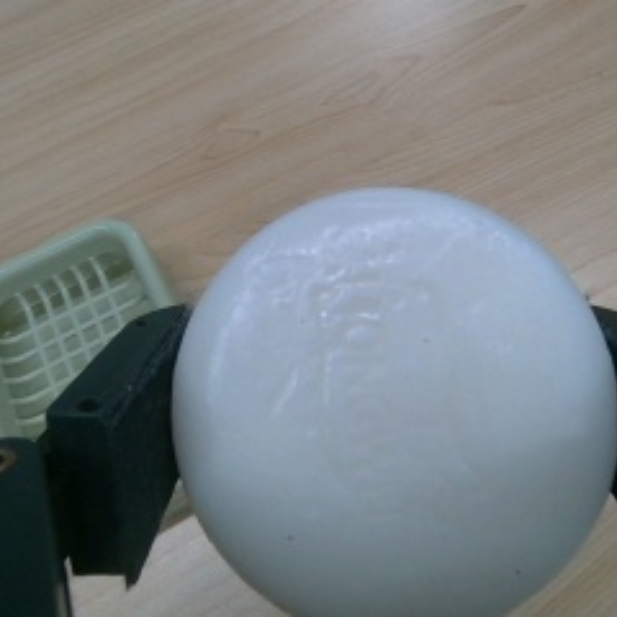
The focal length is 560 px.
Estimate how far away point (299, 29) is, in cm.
32.0
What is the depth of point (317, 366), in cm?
7.4
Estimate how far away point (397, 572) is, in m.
0.07
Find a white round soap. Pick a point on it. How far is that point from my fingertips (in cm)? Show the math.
Where the fingertips would meet: pixel (369, 345), depth ≈ 11.4 cm
White round soap: pixel (394, 384), depth ≈ 7.2 cm
Forward = object depth - fingertip depth = 7.2 - 11.4 = -4.2 cm
Right of the fingertips ≈ 0.0 cm
Down from the fingertips ≈ 0.2 cm
Straight-line distance = √(forward² + right² + down²) = √((-4.2)² + 0.0² + 0.2²) = 4.2 cm
